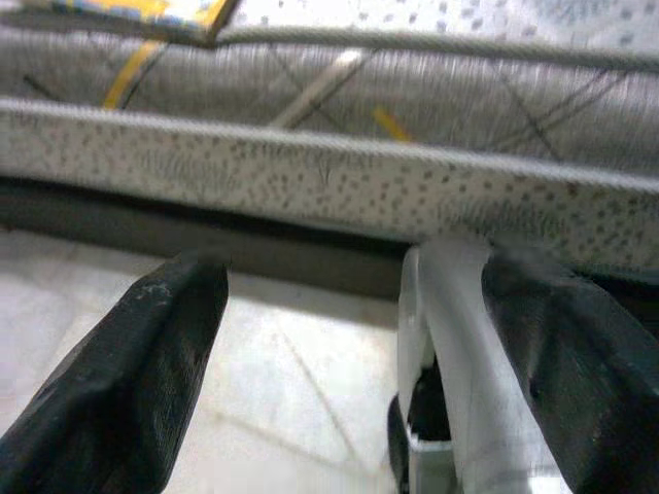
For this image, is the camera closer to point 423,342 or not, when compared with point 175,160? yes
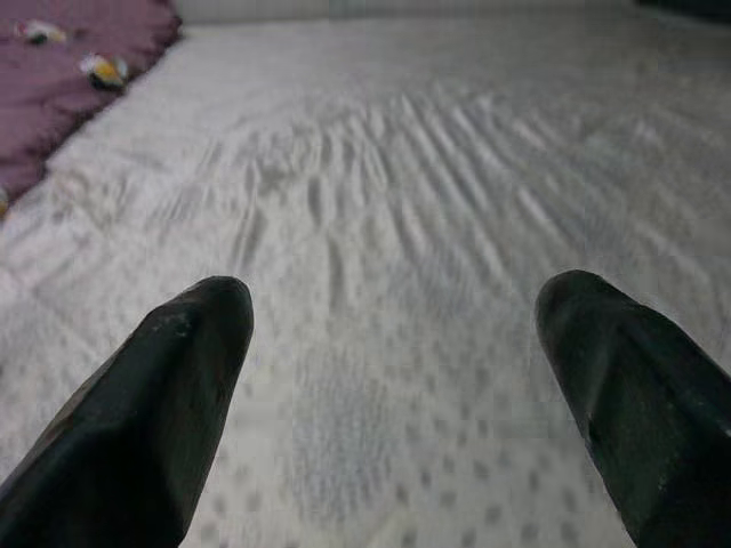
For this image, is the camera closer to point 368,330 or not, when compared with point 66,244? yes
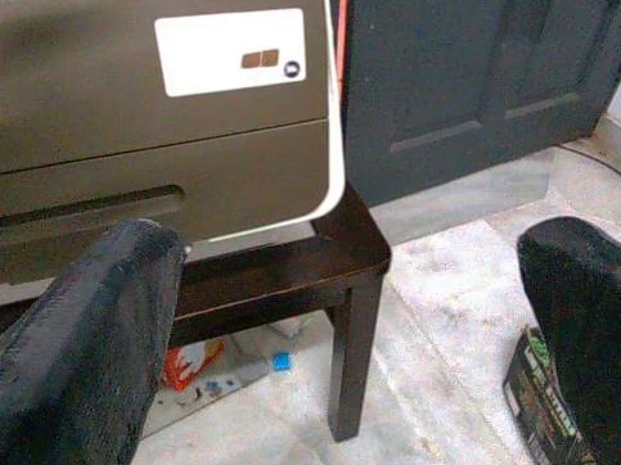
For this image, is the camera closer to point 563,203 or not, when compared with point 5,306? no
